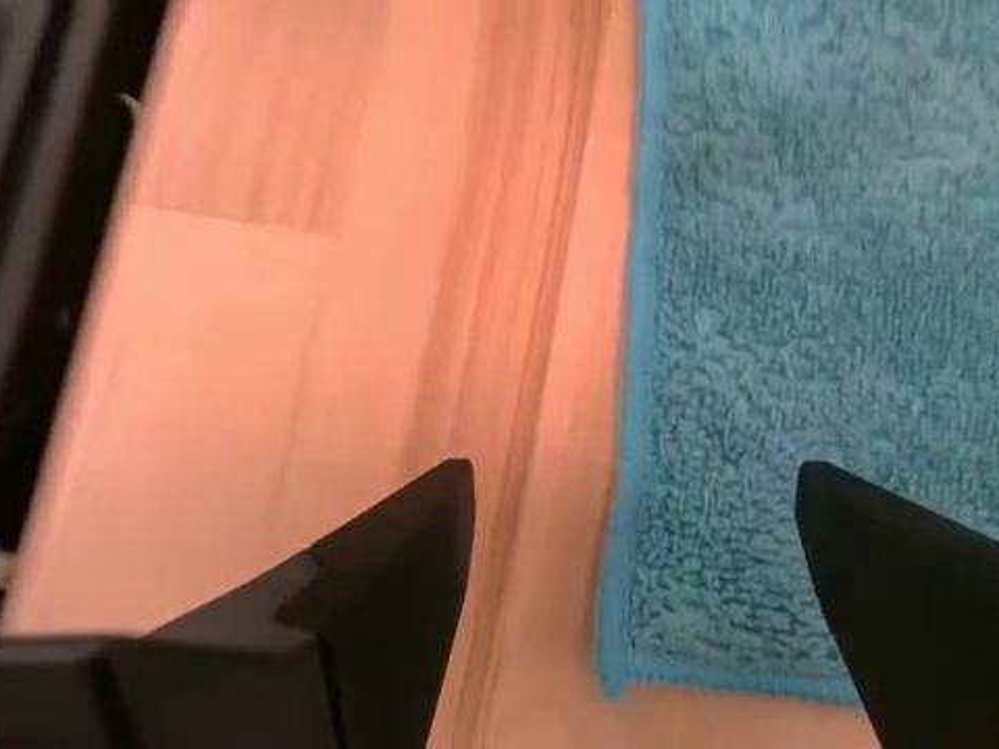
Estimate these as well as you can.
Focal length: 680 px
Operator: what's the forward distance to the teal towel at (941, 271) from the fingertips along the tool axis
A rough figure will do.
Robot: 34 millimeters
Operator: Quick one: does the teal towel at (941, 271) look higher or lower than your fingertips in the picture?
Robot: higher
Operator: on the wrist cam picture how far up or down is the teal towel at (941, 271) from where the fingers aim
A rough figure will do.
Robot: up: 29 millimeters
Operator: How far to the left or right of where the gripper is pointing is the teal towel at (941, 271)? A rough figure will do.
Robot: right: 58 millimeters
